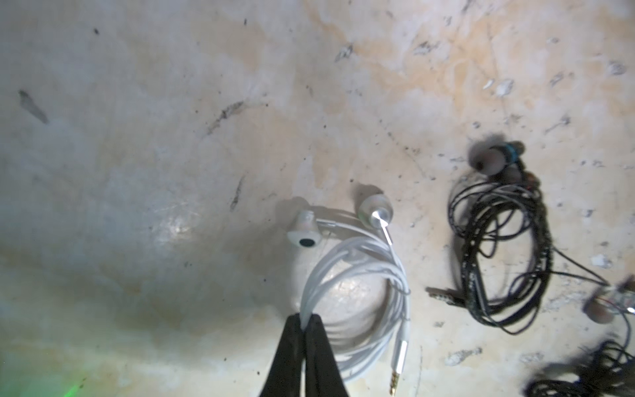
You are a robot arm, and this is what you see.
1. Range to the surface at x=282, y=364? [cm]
6.8
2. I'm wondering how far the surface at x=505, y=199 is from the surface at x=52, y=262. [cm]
20.2
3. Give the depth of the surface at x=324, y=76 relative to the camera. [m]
0.093
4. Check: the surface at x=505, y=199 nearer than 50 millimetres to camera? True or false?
False.
